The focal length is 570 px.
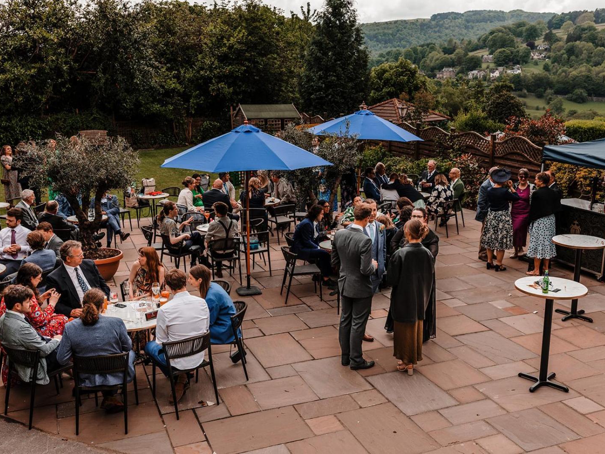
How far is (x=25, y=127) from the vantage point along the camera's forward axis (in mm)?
22065

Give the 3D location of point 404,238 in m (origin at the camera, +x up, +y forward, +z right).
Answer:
(-0.13, 6.36, 1.14)

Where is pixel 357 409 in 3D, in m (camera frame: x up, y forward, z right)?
(-1.63, 5.11, 0.49)

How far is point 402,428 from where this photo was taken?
4807mm

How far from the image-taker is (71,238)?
357 inches

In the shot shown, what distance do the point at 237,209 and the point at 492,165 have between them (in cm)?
636

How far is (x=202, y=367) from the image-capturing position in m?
5.77

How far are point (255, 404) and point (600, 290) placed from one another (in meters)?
5.49

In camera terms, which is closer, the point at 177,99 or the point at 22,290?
the point at 22,290

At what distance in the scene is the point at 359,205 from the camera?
18.3ft

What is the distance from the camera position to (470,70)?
7267cm

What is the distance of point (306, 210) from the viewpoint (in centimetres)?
1142

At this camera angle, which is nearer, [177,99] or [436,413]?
[436,413]

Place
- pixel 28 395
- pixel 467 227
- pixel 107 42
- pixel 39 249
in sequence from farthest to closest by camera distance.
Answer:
pixel 107 42
pixel 467 227
pixel 39 249
pixel 28 395

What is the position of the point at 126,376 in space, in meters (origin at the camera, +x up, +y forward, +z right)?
(-1.26, 4.85, -1.47)

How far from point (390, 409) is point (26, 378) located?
125 inches

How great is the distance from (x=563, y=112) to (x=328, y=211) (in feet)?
143

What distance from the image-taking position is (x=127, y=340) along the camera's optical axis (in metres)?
4.90

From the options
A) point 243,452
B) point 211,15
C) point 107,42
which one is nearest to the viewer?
point 243,452

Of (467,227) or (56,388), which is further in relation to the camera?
(467,227)

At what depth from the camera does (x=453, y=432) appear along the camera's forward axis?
15.5ft

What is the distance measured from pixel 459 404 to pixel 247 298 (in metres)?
3.60

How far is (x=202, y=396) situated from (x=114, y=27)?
20.7 meters
